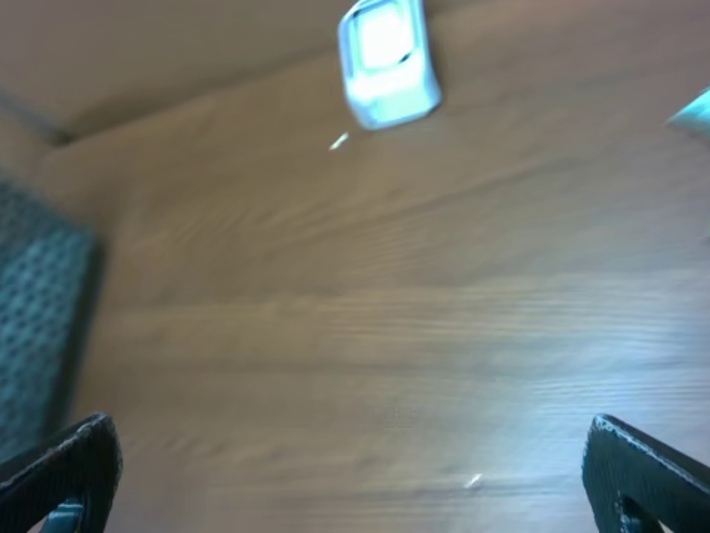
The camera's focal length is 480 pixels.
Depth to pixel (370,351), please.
It's about 0.48 m away.
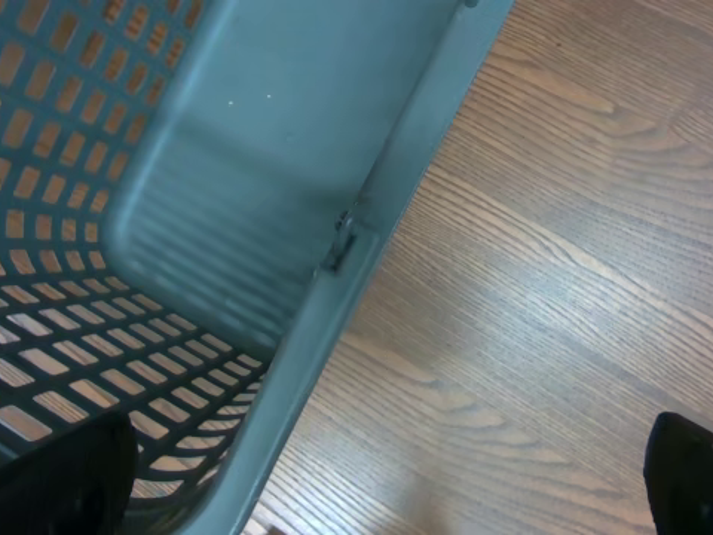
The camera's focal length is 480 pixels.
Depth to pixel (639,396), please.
It's about 0.39 m away.
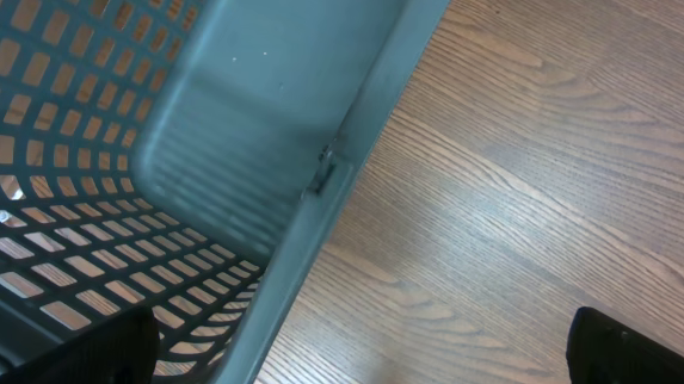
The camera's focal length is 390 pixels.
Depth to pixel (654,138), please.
It's about 0.39 m away.
